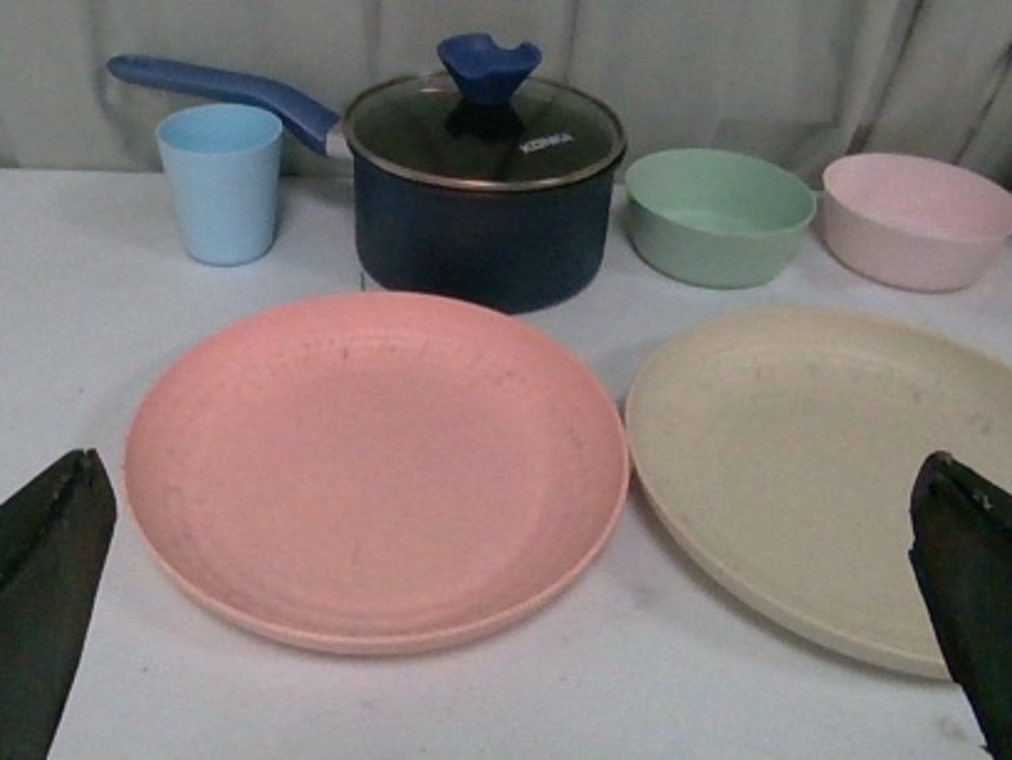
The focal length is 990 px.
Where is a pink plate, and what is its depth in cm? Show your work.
Location: (379, 469)
Endpoints: (124, 474), (627, 474)
Apparent size = 627 - 124 = 503 px
Actual size ~ 21.7 cm
Depth = focal length * actual size / apparent size = 990 * 21.7 / 503 = 42.7 cm
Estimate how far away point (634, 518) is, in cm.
44.4
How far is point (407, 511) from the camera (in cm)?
44.0
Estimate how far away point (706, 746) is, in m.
0.35
